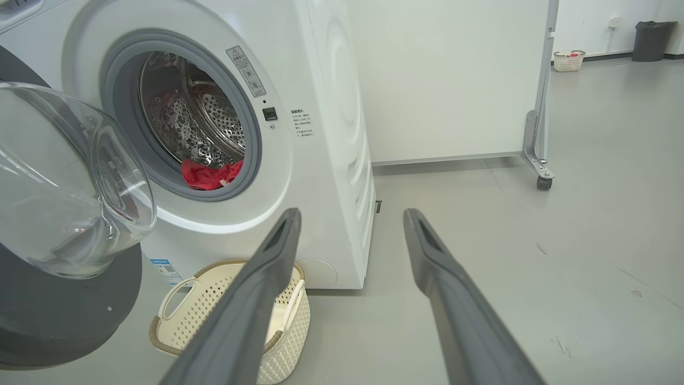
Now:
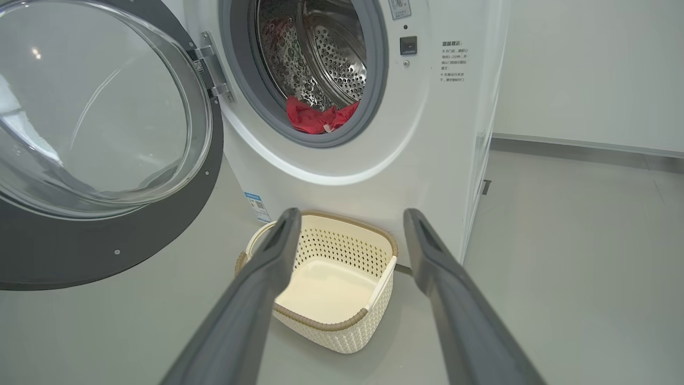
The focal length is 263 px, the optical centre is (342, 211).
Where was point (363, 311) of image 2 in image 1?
[278, 333]
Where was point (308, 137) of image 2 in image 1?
[206, 193]
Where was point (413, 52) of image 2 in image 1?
[275, 118]
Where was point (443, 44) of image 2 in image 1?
[292, 112]
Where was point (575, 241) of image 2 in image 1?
[447, 235]
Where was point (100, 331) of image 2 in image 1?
out of view
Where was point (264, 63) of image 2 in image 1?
[153, 134]
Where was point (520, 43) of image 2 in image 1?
[375, 93]
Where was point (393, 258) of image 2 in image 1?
[300, 281]
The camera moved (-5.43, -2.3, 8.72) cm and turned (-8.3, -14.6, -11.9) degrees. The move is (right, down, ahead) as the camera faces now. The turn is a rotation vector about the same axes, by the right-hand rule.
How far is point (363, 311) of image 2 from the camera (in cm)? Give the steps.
In image 1: (278, 333)
Lens distortion: small
Corrected for the turn = (278, 333) rotated by (8.3, 14.6, 11.9) degrees = (330, 278)
Shift in x = 330 - 363 = -33 px
Pixels from centre = 330 - 342 = -12 px
Depth = (focal length * move right - pixels from centre * move ahead) / shift = (263 * (-5.43) - (-12) * 8.72) / (-33) = (-1428.09 - (-104.64)) / (-33) = -1323.45 / (-33) = 40.1 cm
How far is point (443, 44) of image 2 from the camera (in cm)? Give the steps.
In image 1: (292, 112)
Lens distortion: small
Corrected for the turn = (292, 112) rotated by (8.3, 14.6, 11.9) degrees = (385, 65)
Shift in x = 385 - 443 = -58 px
Pixels from centre = 385 - 342 = 43 px
Depth = (focal length * move right - pixels from centre * move ahead) / shift = (263 * (-5.43) - 43 * 8.72) / (-58) = (-1428.09 - 374.96) / (-58) = -1803.05 / (-58) = 31.1 cm
